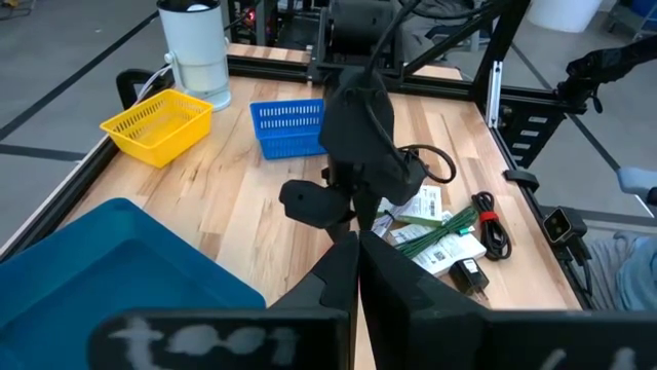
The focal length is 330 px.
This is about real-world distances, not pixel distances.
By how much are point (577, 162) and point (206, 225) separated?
2.483 metres

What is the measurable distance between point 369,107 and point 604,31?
534.7 cm

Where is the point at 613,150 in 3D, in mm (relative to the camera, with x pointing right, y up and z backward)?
(1987, 264, -2310)

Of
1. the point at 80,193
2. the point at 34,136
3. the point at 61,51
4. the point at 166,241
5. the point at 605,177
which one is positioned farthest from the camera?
the point at 61,51

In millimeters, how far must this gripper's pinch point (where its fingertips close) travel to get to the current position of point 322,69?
242

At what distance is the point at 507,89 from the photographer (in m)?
0.837

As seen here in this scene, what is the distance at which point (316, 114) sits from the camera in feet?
2.190

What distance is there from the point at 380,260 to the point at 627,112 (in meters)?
3.700

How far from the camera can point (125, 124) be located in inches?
22.22

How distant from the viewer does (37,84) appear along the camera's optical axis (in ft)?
6.920

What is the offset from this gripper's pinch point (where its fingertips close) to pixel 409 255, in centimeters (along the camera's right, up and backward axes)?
(9.5, -7.1, -33.8)

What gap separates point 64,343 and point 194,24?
0.503 m

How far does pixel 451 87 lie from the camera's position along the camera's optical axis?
2.770 ft

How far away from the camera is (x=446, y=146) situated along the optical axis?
68.1 cm

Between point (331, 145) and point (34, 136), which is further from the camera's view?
point (34, 136)

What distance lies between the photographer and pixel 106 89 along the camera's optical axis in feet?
7.039

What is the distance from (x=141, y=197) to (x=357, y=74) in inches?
16.01

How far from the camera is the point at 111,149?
55.8 cm

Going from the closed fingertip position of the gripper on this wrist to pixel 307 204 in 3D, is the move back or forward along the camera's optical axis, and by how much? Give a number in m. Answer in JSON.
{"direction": "forward", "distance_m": 0.225}

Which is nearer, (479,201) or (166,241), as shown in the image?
(166,241)

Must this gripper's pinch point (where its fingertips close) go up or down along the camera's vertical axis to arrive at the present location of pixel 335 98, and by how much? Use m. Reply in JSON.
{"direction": "up", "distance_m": 0.091}

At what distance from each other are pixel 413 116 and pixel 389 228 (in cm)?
34.8

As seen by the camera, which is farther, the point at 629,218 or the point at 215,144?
the point at 629,218

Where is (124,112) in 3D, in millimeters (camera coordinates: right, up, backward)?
(-351, 129, -561)

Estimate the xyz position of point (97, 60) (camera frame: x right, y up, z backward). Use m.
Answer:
(-1.704, 0.933, -2.398)

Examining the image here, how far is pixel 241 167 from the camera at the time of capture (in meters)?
0.575

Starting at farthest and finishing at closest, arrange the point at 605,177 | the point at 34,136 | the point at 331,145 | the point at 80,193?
the point at 605,177
the point at 34,136
the point at 80,193
the point at 331,145
